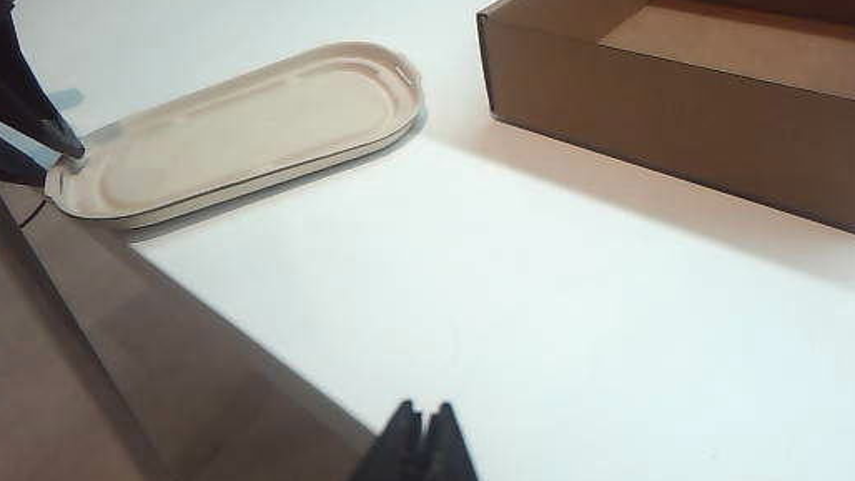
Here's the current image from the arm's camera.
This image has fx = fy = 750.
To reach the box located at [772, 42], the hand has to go right.
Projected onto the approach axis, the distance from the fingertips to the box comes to thirty-six centimetres.
